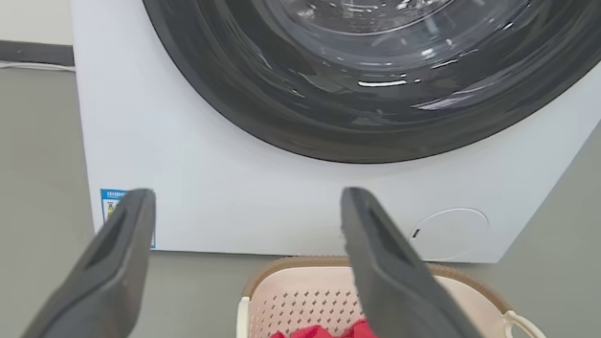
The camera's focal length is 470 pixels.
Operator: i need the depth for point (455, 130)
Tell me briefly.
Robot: Around 53.3 cm.
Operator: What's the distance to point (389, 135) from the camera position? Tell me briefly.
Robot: The depth is 52.6 cm.
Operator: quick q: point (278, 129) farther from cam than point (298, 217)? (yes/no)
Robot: No.
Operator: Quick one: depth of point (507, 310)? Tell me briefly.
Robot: 52.7 cm from the camera.
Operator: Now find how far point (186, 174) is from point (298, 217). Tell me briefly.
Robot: Somewhere around 16.3 cm.
